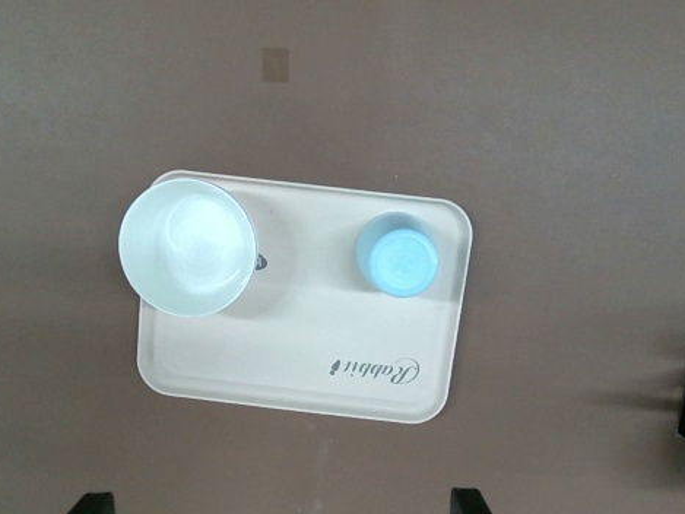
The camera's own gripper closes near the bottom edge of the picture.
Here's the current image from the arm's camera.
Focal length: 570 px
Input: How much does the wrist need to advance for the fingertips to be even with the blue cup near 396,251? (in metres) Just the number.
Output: 0.295
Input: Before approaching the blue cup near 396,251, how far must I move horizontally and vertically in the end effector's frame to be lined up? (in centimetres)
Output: 7.0 to the right / 6.4 up
